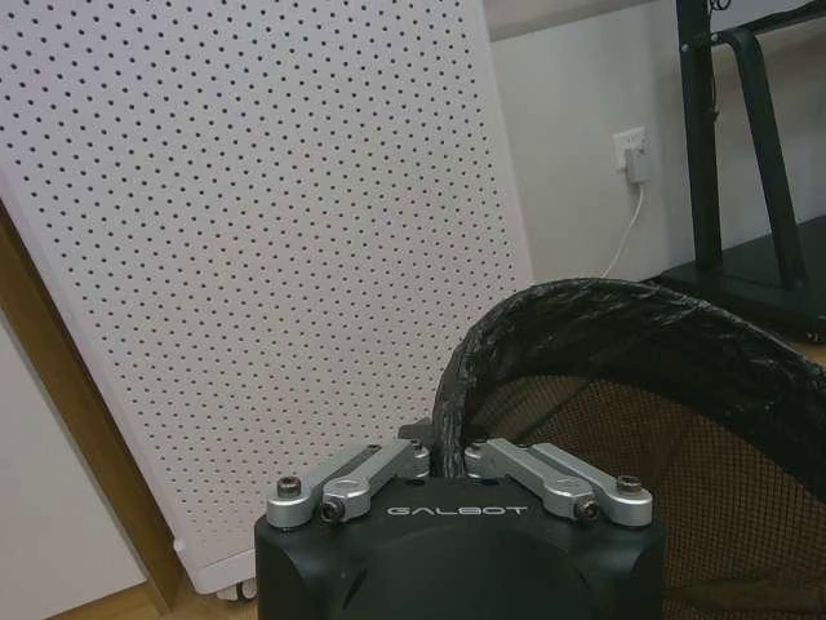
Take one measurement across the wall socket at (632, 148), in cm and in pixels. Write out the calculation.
True size ≈ 8.0 cm
Edge pixels: (614, 150), (646, 147)
Size in the image = √((646 − 614)² + (150 − 147)²) = 32 px
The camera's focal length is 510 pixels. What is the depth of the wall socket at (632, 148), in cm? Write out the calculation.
Distance = focal length × true size ÷ size in the image = 510 × 8.0 ÷ 32 = 127.5 cm
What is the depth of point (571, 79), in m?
1.137
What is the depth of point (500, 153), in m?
0.613
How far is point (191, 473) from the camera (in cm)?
62.0
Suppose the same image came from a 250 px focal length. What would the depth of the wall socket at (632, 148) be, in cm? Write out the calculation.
Distance = focal length × true size ÷ size in the image = 250 × 8.0 ÷ 32 = 62.5 cm
